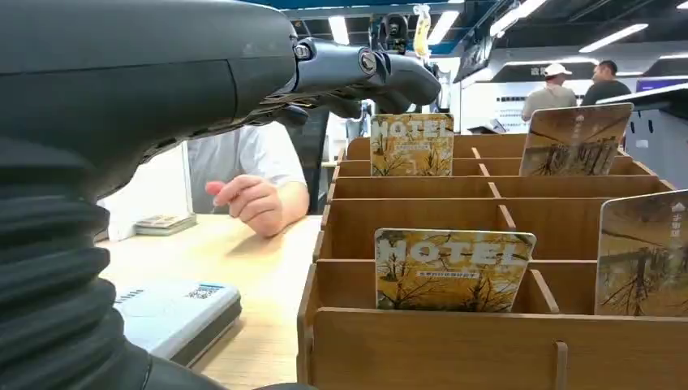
**Question:** What's the depth of the card located at x=453, y=270 in this frame, in cm?
**Answer:** Approximately 10.7cm.

**Question:** Which is nearer in depth, the spot at pixel x=290, y=369 or the spot at pixel x=578, y=292?
**Answer:** I'd say the spot at pixel x=578, y=292.

**Question:** Need the closer of the spot at pixel x=447, y=262 and the spot at pixel x=361, y=270 to the camera.
**Answer:** That's the spot at pixel x=447, y=262.

**Question:** In terms of depth, which comes first from the camera: the spot at pixel x=597, y=350 or the spot at pixel x=253, y=366?
**Answer:** Closer: the spot at pixel x=597, y=350

